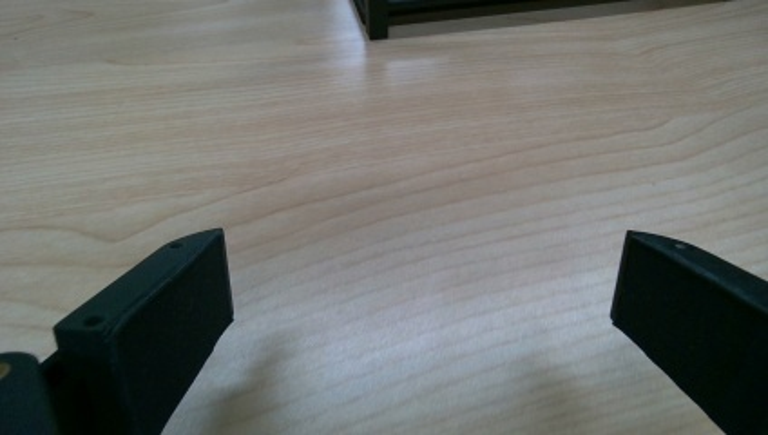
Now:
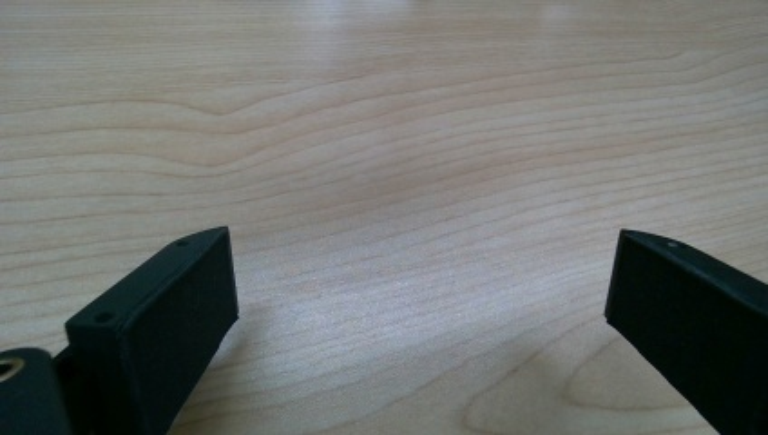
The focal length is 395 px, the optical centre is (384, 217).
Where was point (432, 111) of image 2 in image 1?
[357, 221]
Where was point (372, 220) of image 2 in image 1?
[262, 381]
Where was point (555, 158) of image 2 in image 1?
[500, 279]
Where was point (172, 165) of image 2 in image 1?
[45, 313]
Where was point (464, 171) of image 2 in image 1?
[385, 304]
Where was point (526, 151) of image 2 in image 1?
[465, 270]
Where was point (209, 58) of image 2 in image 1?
[118, 167]
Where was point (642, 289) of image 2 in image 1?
on the gripper
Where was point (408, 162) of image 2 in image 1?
[318, 294]
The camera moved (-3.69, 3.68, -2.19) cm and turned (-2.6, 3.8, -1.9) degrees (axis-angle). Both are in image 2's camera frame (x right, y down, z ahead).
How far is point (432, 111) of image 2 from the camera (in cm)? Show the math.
Match in image 1: (357, 221)
Lens distortion: small
Without the rotation = (357, 221) rotated by (2.6, -3.8, 1.9) degrees = (331, 202)
Disparity in x = 331 − 432 = -101 px
Pixels from centre = 331 − 384 = -53 px
Depth = (focal length × move right − pixels from centre × move ahead) / disparity = (395 × (-3.69) − (-53) × (-2.19)) / (-101) = (-1457.55 − 116.07) / (-101) = -1573.62 / (-101) = 15.6 cm
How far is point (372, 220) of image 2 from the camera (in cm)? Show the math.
Match in image 1: (262, 381)
Lens distortion: small
Without the rotation = (262, 381) rotated by (2.6, -3.8, 1.9) degrees = (230, 359)
Disparity in x = 230 − 372 = -142 px
Pixels from centre = 230 − 384 = -154 px
Depth = (focal length × move right − pixels from centre × move ahead) / disparity = (395 × (-3.69) − (-154) × (-2.19)) / (-142) = (-1457.55 − 337.26) / (-142) = -1794.81 / (-142) = 12.6 cm
